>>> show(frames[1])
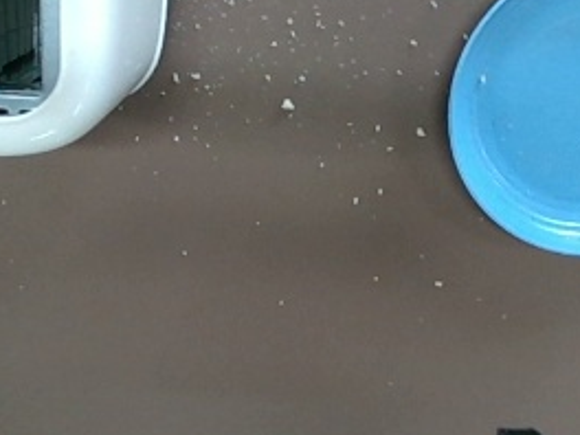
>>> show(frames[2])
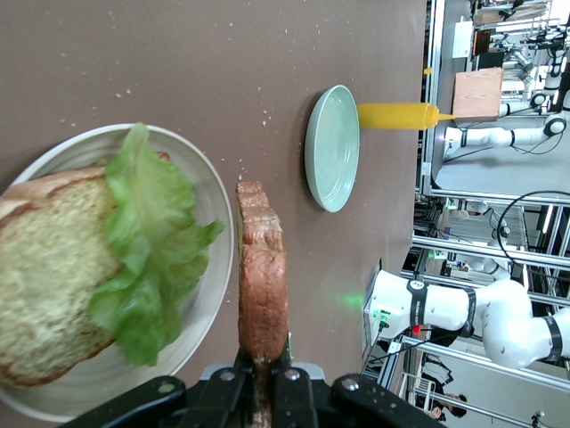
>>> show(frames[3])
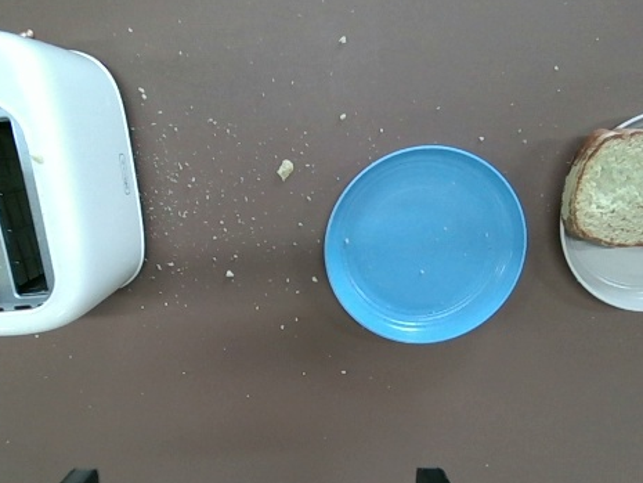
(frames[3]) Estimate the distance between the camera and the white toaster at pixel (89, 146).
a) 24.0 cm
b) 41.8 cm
b
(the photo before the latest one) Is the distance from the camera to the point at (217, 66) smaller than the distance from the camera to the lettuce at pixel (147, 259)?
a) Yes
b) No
b
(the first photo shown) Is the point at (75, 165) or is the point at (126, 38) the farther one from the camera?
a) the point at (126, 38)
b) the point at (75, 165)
b
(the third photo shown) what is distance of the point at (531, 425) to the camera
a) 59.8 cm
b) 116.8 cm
a
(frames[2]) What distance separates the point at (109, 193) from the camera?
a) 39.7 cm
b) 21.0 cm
b
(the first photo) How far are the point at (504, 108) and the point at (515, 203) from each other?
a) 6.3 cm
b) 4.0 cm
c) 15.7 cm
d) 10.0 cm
a
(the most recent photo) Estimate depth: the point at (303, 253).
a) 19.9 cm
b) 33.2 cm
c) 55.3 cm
c
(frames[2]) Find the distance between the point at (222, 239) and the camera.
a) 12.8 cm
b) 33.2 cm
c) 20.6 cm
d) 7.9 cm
b
